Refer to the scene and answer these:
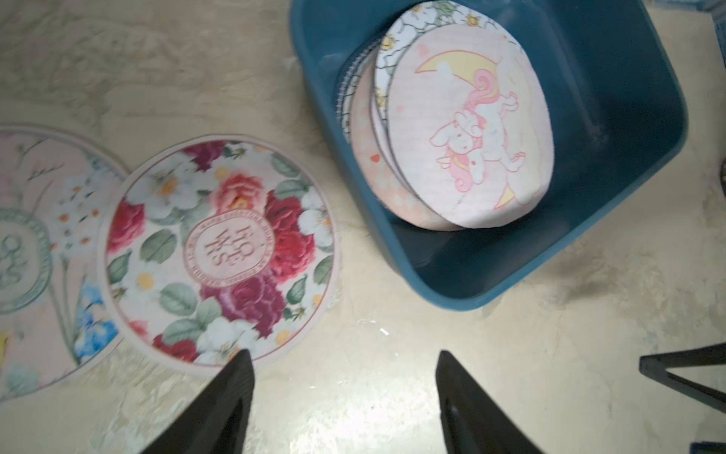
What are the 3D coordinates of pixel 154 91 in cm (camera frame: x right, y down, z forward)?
(-15.8, -9.6, 19.9)

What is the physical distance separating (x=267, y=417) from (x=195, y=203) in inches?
6.51

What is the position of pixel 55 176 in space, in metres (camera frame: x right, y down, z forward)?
(-0.211, -0.029, 0.177)

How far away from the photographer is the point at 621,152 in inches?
11.11

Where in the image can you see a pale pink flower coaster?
[31,255]

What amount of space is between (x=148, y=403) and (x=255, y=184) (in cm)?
16.6

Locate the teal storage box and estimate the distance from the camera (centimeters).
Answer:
(628, 78), 27.5 centimeters

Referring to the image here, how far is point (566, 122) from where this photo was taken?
0.975ft

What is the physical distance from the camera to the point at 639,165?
0.240 meters

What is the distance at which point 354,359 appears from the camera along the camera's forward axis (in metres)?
0.217

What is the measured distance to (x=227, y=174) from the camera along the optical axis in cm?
20.6

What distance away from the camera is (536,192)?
231mm

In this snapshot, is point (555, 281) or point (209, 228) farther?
point (555, 281)

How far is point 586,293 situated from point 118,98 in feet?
1.564

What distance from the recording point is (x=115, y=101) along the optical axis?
0.631 feet

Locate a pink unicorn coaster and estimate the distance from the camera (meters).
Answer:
(467, 130), 0.221 meters

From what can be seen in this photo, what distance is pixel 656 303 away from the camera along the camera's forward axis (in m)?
0.310

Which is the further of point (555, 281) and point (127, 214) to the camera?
point (555, 281)

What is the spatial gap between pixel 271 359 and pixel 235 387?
136mm

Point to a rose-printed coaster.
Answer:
(219, 251)

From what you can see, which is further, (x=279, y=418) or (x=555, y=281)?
(x=555, y=281)
